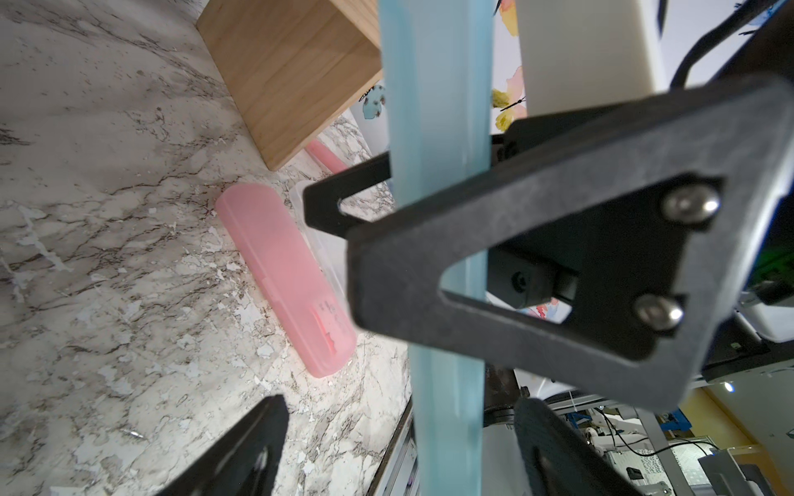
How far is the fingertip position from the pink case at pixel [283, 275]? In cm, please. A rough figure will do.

I'd put it at 24 cm.

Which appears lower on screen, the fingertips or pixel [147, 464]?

In the photo, pixel [147, 464] appears lower than the fingertips.

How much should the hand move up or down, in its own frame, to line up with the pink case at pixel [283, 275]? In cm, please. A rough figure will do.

Go 7 cm down.

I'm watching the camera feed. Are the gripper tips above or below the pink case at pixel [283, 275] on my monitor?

The gripper tips appear below the pink case at pixel [283, 275] in the frame.

